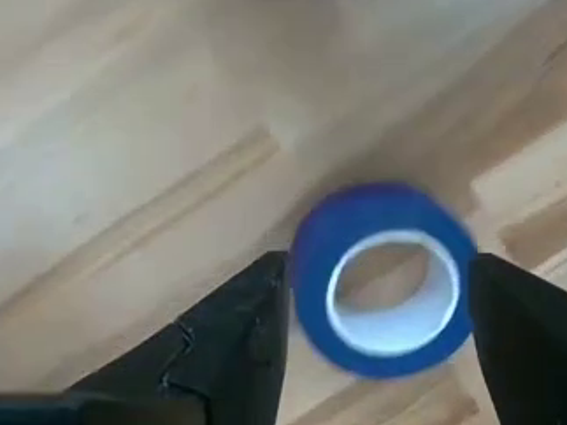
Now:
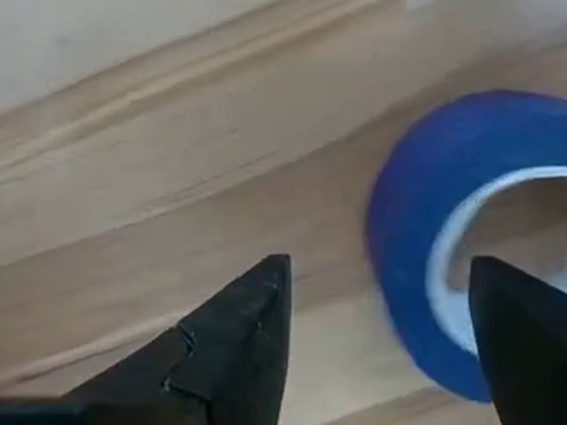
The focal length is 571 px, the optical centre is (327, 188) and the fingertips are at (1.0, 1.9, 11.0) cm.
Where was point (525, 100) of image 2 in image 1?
[369, 191]
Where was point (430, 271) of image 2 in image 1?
[328, 305]
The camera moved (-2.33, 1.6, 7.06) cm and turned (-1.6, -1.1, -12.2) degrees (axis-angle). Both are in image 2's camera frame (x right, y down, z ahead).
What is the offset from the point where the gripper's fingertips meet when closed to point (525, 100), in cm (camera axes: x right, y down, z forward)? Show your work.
Match in image 1: (369, 191)
Lens distortion: small
With the camera's turn undone = (369, 191) rotated by (1.6, 1.1, 12.2) degrees = (380, 185)
Shift in x = 380 - 525 = -145 px
Pixels from centre = 380 - 327 = 53 px
Depth = (focal length * move right - pixels from centre * move ahead) / shift = (571 * (-2.33) - 53 * 7.06) / (-145) = (-1330.43 - 374.18) / (-145) = -1704.61 / (-145) = 11.8 cm
Right of the camera = (x - centre x) * depth / focal length = (525 - 327) * 11.8 / 571 = 4.1 cm
Down from the camera = (y - centre y) * depth / focal length = (100 - 188) * 11.8 / 571 = -1.8 cm
From the fingertips = (right, down, depth) - fingertips = (4.1, -1.8, 11.8) - (1.0, 1.9, 11.0) = (3.1, -3.7, 0.8) cm
Between the fingers? no
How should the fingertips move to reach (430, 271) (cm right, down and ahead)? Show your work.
Match in image 1: (328, 305)
Lens distortion: small
With the camera's turn undone = (328, 305) rotated by (1.6, 1.1, 12.2) degrees = (316, 287)
Shift in x = 316 - 430 = -114 px
Pixels from centre = 316 - 327 = -11 px
Depth = (focal length * move right - pixels from centre * move ahead) / shift = (571 * (-2.33) - (-11) * 7.06) / (-114) = (-1330.43 - (-77.66)) / (-114) = -1252.77 / (-114) = 11.0 cm
Right of the camera = (x - centre x) * depth / focal length = (430 - 327) * 11.0 / 571 = 2.0 cm
Down from the camera = (y - centre y) * depth / focal length = (271 - 188) * 11.0 / 571 = 1.6 cm
From the fingertips = (right, down, depth) - fingertips = (2.0, 1.6, 11.0) - (1.0, 1.9, 11.0) = (1.0, -0.3, 0.0) cm
Between the fingers? yes
